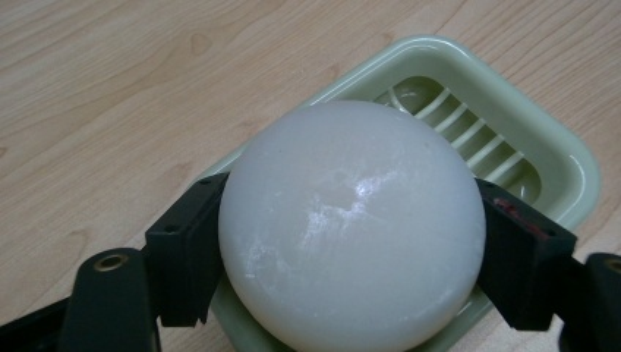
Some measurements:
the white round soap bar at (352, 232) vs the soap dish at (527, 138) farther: The soap dish
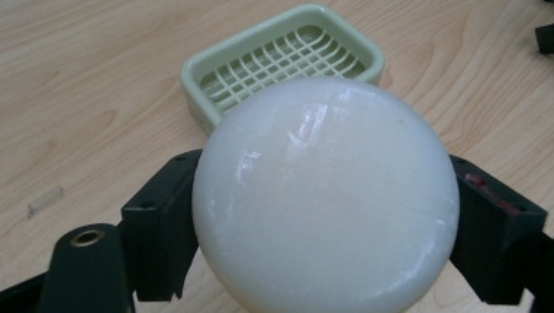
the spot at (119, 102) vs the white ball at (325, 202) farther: The spot at (119, 102)
